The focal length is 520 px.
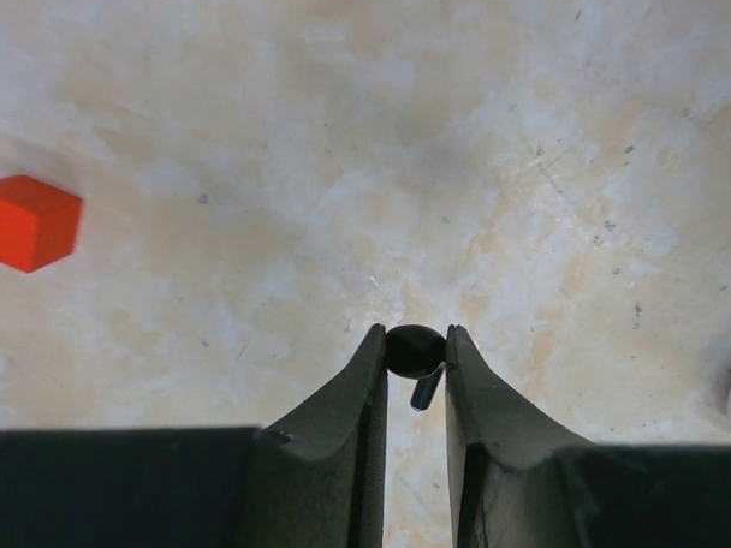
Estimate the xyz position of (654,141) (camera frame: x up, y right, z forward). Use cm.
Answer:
(4.8, 10.3, 17.5)

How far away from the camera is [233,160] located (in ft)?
0.658

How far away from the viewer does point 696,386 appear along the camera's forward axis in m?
0.206

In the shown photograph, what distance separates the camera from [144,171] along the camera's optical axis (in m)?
0.207

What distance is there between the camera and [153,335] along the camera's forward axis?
0.234 meters

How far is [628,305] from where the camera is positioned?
198mm

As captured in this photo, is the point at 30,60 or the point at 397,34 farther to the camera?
the point at 30,60

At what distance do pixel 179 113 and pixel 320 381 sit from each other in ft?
0.397

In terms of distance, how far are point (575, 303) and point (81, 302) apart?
0.677 feet

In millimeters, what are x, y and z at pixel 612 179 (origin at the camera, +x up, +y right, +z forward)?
(35, 91, 182)

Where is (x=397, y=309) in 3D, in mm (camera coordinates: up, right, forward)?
(-15, 14, 213)

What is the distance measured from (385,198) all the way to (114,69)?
4.21 inches

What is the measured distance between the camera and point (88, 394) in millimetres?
250

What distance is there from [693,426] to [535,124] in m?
0.150

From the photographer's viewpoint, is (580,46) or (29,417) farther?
(29,417)

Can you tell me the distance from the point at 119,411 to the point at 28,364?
0.044 m

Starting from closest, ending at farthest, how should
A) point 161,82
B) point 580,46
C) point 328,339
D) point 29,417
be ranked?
point 580,46, point 161,82, point 328,339, point 29,417

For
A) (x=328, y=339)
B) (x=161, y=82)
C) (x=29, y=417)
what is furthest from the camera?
(x=29, y=417)

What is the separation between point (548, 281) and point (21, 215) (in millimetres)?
194

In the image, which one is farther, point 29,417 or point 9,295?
point 29,417

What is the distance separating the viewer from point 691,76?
16.6 centimetres

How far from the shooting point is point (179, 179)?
0.206 meters

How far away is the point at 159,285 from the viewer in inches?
8.83
